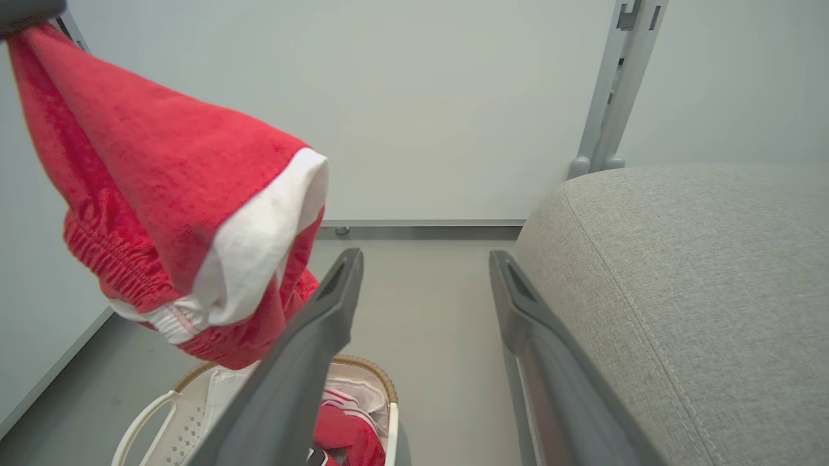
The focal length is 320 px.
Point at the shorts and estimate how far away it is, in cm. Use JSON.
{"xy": [161, 169], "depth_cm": 10.8}
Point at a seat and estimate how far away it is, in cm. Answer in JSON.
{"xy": [679, 271], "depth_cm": 24.9}
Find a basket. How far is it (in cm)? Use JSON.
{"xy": [369, 378], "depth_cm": 41.5}
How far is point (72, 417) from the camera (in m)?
0.518
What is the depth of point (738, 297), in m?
0.217
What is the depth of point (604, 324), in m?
0.259
